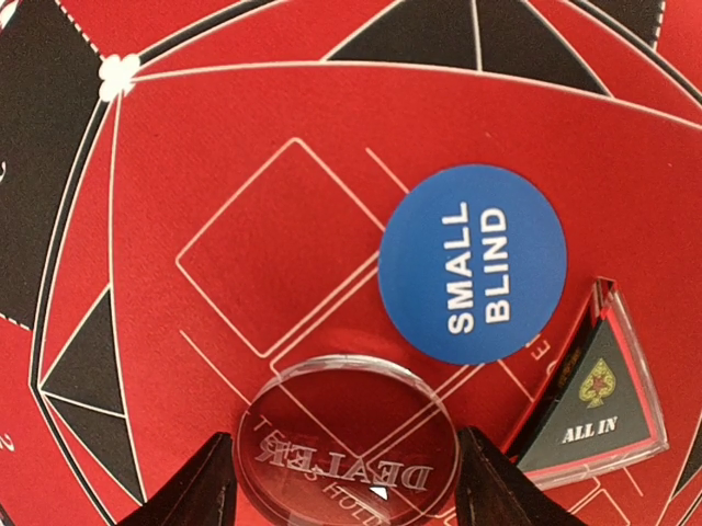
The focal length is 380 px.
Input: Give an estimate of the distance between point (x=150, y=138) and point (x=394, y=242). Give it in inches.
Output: Best guess: 3 inches.
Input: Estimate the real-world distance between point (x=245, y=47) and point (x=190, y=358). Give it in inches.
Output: Estimated: 3 inches.
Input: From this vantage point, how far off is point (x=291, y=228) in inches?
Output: 4 inches, roughly.
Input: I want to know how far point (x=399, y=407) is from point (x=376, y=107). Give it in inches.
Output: They're about 3 inches apart.
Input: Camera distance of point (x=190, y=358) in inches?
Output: Depth: 4 inches.
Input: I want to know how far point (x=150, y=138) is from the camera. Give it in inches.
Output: I'd say 4 inches.
